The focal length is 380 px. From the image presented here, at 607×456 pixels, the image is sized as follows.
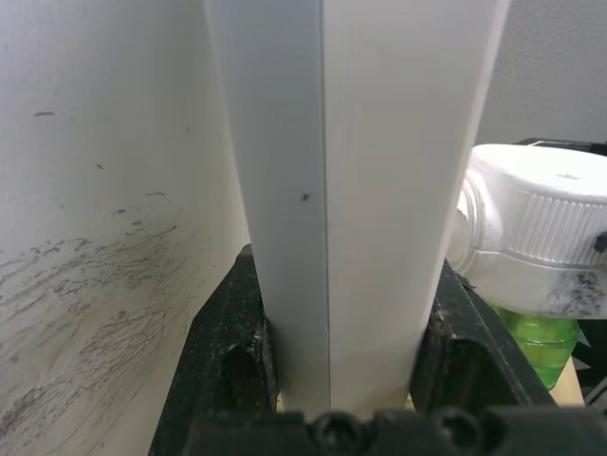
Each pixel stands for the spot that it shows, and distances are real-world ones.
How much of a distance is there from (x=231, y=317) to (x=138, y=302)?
0.158ft

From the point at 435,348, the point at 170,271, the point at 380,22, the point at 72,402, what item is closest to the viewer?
the point at 380,22

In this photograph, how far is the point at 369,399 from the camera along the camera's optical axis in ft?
0.234

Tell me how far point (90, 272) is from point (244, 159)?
5.1 centimetres

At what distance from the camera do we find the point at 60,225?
72mm

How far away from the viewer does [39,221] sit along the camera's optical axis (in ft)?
0.221

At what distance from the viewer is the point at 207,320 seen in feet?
0.215

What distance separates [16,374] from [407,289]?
0.232ft

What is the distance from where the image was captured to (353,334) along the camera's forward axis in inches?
2.41

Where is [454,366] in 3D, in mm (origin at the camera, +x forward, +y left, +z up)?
(61, -25, -23)

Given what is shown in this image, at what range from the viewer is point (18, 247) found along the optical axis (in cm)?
6.4

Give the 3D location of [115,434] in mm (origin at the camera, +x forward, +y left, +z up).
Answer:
(105, 53, -59)

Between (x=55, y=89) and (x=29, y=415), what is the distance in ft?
0.205

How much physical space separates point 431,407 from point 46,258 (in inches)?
2.94

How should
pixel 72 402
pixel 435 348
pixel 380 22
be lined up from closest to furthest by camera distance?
pixel 380 22
pixel 435 348
pixel 72 402

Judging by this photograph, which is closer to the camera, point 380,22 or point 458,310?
point 380,22

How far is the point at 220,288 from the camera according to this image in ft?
0.239

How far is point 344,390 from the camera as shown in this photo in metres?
0.070

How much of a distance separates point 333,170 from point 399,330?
0.098 ft

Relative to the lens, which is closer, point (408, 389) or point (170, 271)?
point (408, 389)

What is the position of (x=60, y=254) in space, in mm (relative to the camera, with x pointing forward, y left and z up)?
(73, 47, -6)

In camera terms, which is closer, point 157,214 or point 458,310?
point 458,310

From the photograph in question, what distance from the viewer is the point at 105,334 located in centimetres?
9.0
